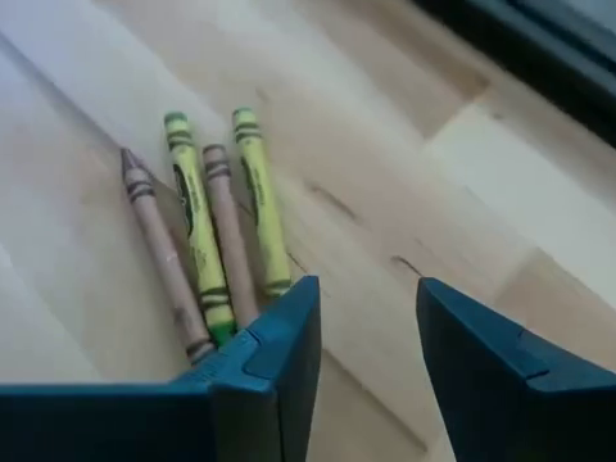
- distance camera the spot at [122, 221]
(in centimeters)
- The camera is 15.2 cm from the spot at [122, 221].
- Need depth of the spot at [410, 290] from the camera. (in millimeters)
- About 136 mm from the camera.
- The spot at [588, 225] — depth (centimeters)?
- The camera is 13.8 cm from the spot at [588, 225].
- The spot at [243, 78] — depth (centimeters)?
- Close to 16.9 cm.
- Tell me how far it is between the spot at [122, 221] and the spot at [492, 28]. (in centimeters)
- Best guess: 15.6 cm.
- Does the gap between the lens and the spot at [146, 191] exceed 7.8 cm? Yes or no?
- yes
